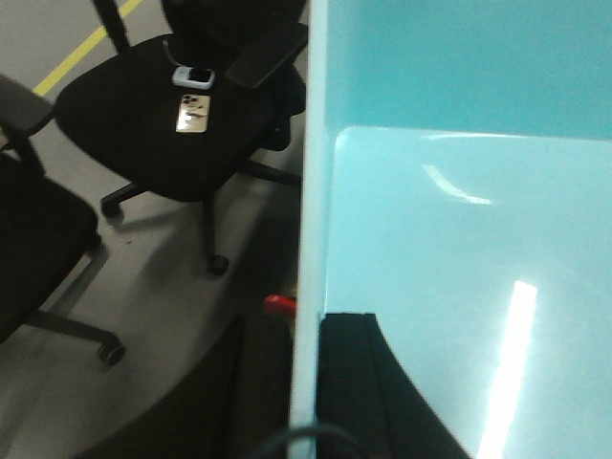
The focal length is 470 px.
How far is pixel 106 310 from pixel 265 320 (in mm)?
1395

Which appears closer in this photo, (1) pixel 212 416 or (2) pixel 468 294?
(1) pixel 212 416

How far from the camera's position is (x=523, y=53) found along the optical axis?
0.205m

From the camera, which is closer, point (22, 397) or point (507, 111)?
point (507, 111)

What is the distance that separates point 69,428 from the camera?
3.884 ft

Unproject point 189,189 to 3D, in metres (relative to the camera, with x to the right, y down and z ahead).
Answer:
(-0.223, -0.040, 1.022)

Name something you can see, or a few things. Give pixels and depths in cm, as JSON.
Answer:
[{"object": "blue bin", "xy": [459, 240], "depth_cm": 21.1}]

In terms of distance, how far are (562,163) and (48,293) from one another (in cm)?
94.6

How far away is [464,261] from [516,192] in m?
0.040

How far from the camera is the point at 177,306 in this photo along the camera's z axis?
1.363 metres

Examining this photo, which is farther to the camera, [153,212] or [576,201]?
[153,212]

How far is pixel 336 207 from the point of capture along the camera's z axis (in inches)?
8.52

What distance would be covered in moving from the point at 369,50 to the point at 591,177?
0.113 meters

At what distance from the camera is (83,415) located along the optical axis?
1204 mm

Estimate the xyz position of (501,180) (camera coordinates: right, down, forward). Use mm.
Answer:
(95, -13, 217)

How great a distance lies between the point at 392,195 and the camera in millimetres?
221

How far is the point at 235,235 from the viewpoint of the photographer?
4.943 feet

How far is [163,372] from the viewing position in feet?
4.146
